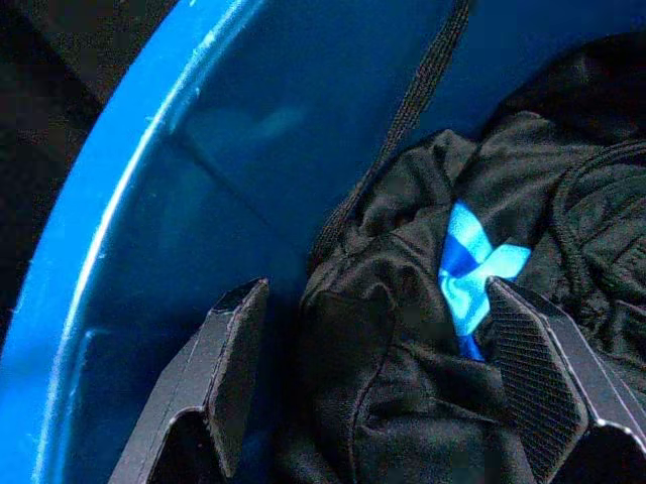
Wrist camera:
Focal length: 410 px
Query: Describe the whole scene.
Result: A close-up view looks down into a round blue container holding a crumpled pile of black cloth with cords and a light-and-dark-blue patch. Two dark gripper fingers with ridged pads reach in from the bottom, one on each side of part of the cloth. The area outside the container is dark.
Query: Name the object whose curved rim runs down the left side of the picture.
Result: A blue plastic tub
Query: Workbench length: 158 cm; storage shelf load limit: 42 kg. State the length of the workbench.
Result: The workbench is 158 cm long.
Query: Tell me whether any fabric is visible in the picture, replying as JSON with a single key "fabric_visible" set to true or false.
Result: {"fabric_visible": true}
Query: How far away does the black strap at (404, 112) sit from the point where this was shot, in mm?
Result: 167 mm
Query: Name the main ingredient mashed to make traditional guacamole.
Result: Avocado
